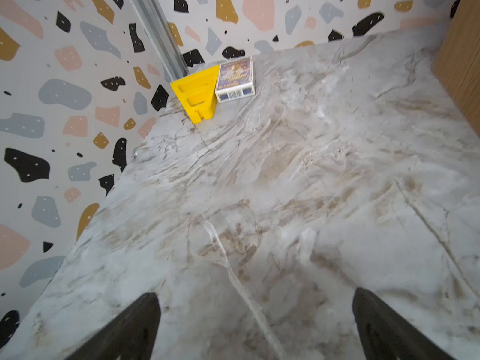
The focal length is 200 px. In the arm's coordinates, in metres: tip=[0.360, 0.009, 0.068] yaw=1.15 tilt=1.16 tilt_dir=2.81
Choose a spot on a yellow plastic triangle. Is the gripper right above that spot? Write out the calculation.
Yellow plastic triangle: pixel (195, 88)
Spot straight below the gripper: (274, 321)
Offset right in the picture: about -0.110 m
Offset up in the picture: about 0.312 m
Picture right, in the arm's axes = (cos(yaw), sin(yaw)) = (cos(1.15), sin(1.15)) = (0.408, 0.913)
Picture up, in the arm's axes = (-sin(yaw), cos(yaw)) = (-0.913, 0.408)
Move = offset right * picture right + offset up * picture up = -0.110 * (0.408, 0.913) + 0.312 * (-0.913, 0.408) = (-0.330, 0.027) m
New position = tip + move = (0.360, 0.009) + (-0.330, 0.027) = (0.030, 0.036) m
Length of the move = sqrt((-0.330)^2 + 0.027^2) = 0.331 m
Lined up (within 0.02 m)? 0.331 >= 0.02, so no
